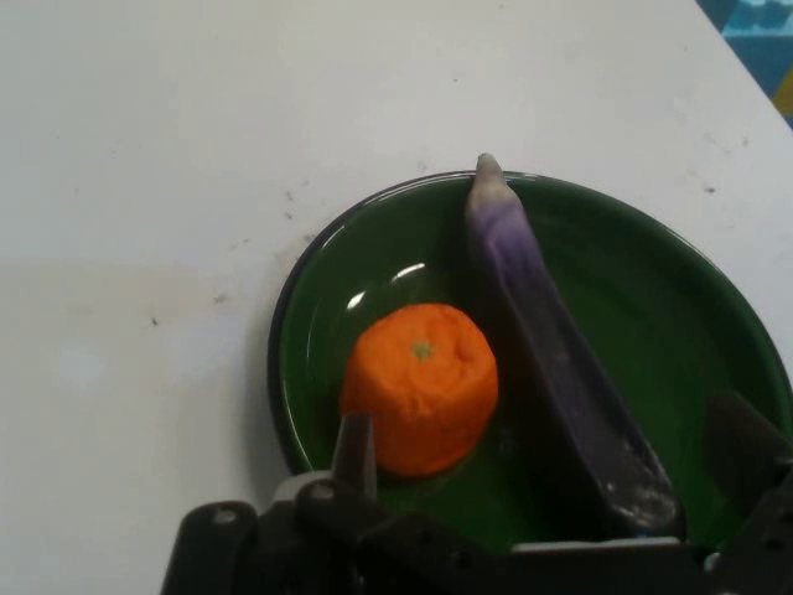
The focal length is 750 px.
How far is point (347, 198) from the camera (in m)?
0.397
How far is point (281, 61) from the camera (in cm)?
45.6
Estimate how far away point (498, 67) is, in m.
0.485
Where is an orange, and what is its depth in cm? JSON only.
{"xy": [421, 388], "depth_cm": 27.8}
